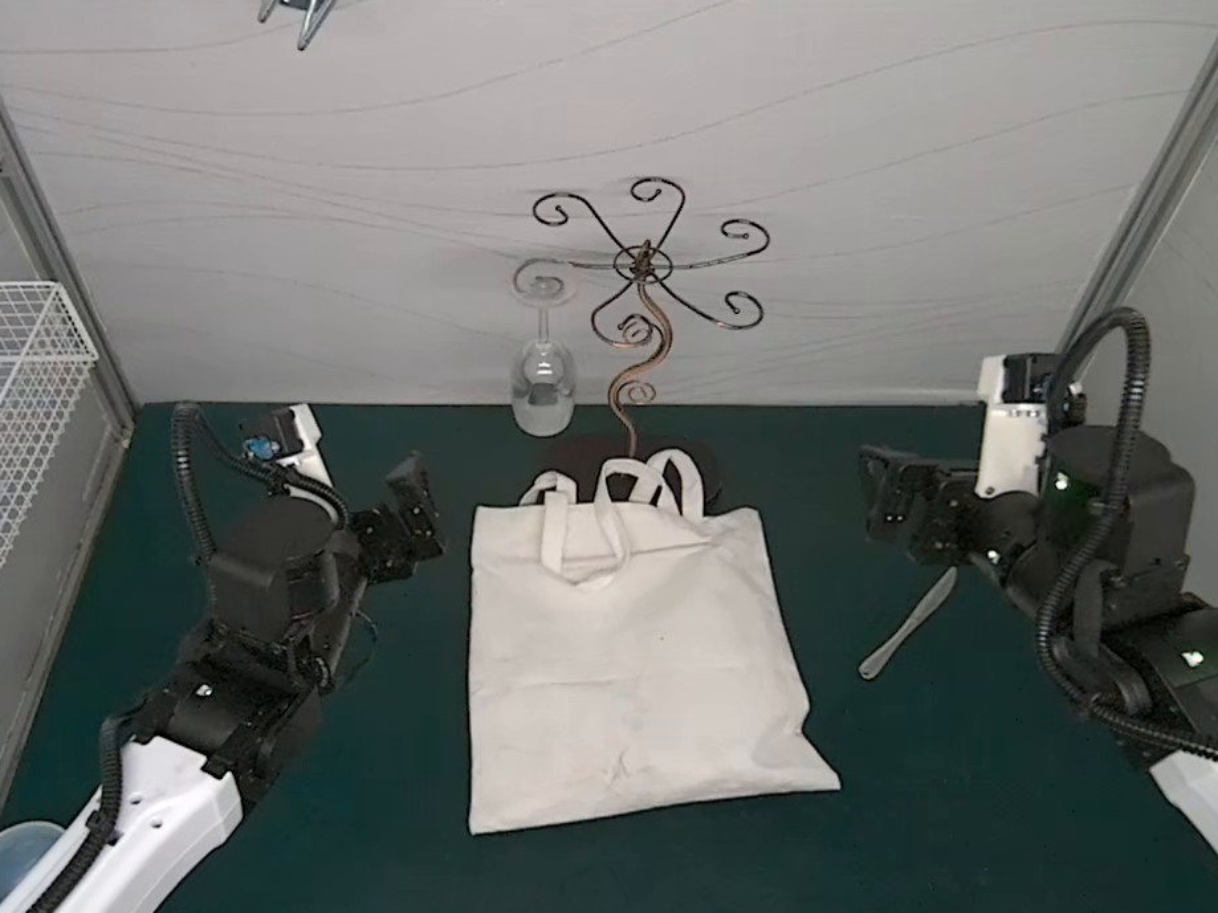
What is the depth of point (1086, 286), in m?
1.139
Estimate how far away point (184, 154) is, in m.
1.009
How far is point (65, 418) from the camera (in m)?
0.776
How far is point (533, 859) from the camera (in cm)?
87.7
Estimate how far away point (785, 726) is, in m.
0.916
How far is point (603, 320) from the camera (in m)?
0.856
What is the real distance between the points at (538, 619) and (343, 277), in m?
0.443
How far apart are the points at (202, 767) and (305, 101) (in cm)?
70.0
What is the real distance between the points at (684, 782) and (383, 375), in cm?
62.5
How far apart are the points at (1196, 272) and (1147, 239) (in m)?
0.076
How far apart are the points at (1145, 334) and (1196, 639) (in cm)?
15.8
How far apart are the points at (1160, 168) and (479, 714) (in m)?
0.894
